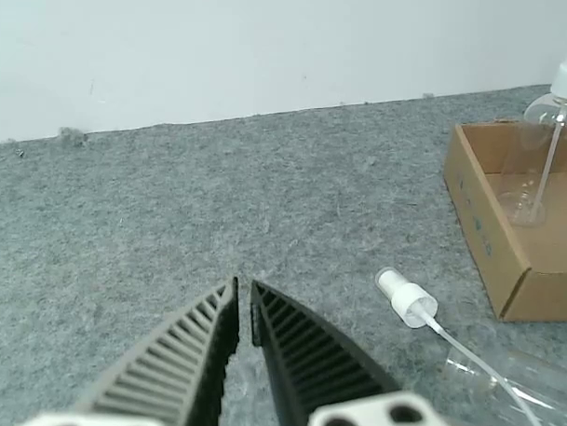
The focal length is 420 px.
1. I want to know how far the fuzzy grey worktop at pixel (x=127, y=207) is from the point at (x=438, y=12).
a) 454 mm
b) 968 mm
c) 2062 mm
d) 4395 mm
a
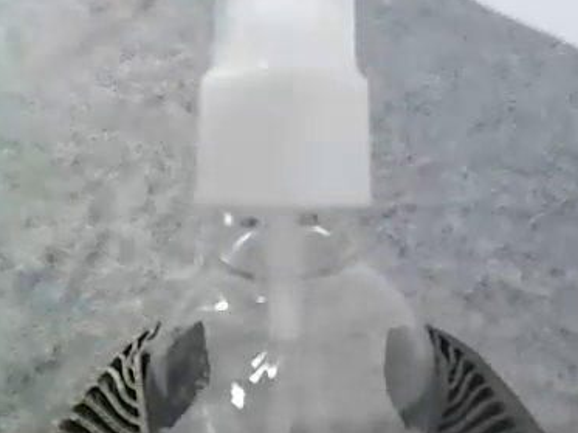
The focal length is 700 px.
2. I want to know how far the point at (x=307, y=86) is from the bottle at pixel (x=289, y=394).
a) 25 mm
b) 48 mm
b
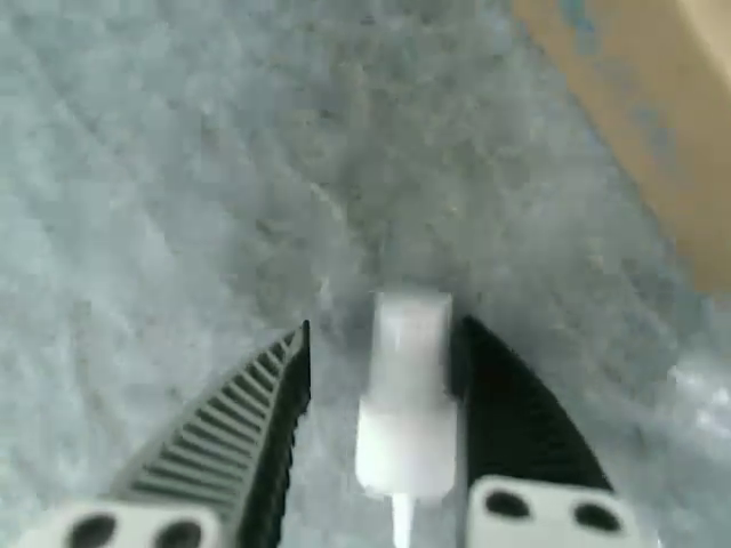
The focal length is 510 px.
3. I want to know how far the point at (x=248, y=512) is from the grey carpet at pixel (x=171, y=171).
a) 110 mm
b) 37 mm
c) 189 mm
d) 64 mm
a
